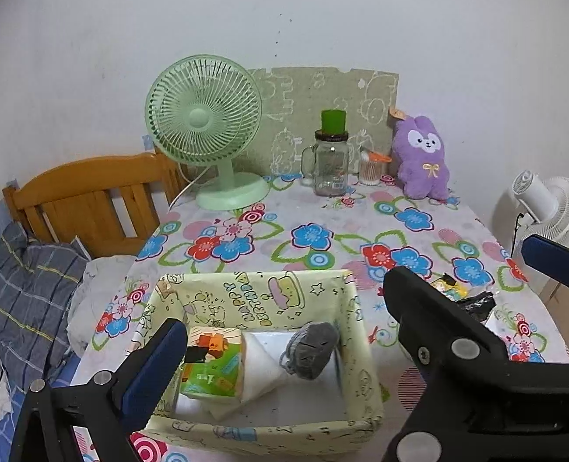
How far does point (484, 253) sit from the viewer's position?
1.306ft

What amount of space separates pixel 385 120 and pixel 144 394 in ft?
2.36

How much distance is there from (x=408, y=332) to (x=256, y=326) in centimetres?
24.1

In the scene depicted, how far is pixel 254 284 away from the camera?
0.843 ft

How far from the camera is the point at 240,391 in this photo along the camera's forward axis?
21.0 cm

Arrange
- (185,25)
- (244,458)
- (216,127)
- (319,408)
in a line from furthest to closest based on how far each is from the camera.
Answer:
1. (185,25)
2. (216,127)
3. (319,408)
4. (244,458)

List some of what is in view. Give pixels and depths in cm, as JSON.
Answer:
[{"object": "wooden bed", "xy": [89, 197], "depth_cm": 71.7}, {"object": "green lid", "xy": [333, 121], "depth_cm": 51.2}, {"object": "yellow cartoon-print box", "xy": [259, 433], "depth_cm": 13.0}, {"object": "green desk fan", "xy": [207, 131], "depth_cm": 43.2}, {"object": "small swab container", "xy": [371, 168], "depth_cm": 61.4}]

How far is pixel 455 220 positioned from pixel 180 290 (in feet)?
1.76

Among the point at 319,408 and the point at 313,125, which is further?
the point at 313,125

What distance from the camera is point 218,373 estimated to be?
0.21 meters

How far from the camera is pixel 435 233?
0.46 metres

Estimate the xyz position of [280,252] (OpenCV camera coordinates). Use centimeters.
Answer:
(-0.6, 3.5, 43.7)

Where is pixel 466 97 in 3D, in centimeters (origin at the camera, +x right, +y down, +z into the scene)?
(49.6, -38.1, 55.2)

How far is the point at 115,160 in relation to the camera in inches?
25.64

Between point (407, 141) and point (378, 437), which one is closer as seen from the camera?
point (378, 437)

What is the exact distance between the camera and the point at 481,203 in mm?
727

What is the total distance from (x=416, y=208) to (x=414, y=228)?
0.273 ft

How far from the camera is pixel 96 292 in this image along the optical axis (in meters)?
0.48
